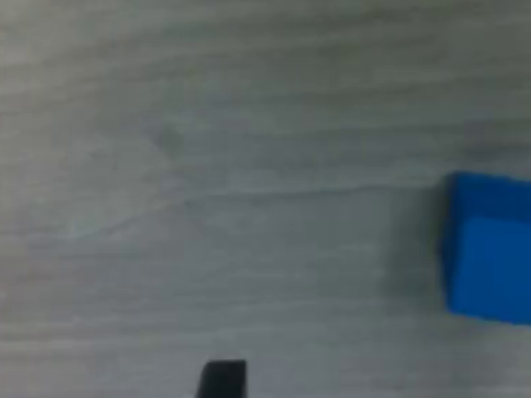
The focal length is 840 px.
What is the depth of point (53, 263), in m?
0.224
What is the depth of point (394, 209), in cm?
21.4
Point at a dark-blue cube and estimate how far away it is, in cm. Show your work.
Pixel: (512, 241)
Edge pixels: (500, 319), (521, 181)
Span in pixels = √((521 − 500)² + (319 − 181)²) = 140 px
True span ≈ 3.3 cm
Distance from the camera = focal length × true span / span in pixels = 840 × 3.3 / 140 = 19.8 cm
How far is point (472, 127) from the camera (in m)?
0.206
